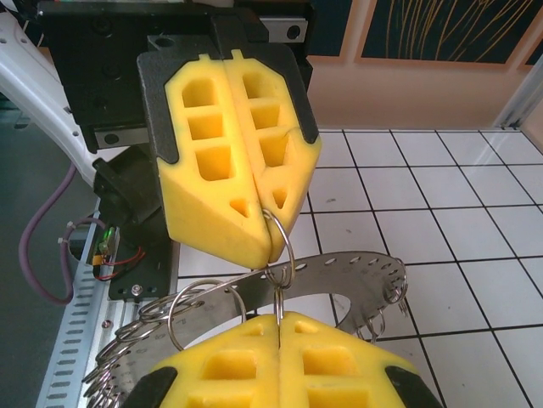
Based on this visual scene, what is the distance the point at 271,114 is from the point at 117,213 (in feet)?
1.00

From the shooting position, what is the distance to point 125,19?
0.11 m

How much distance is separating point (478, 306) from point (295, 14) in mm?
459

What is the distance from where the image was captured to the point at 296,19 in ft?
0.46

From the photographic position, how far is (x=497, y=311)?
0.44 meters

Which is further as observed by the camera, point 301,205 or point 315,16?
point 315,16

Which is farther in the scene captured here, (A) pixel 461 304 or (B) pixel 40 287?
(A) pixel 461 304

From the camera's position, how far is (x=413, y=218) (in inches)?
21.07

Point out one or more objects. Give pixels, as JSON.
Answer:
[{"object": "large flat grey-brown metal keyring", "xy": [348, 270]}]

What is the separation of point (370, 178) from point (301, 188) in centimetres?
51.6

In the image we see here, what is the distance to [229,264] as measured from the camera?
17.97 inches

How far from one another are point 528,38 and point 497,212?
36.3 centimetres

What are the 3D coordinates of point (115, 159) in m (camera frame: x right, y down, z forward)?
(-0.167, -0.052, 0.358)

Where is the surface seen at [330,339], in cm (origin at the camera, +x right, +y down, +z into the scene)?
(1.3, 2.9, 7.3)

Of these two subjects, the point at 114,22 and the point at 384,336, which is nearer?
the point at 114,22

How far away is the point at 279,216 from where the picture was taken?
0.312 feet

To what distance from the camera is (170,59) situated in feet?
0.34

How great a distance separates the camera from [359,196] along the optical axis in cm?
55.7
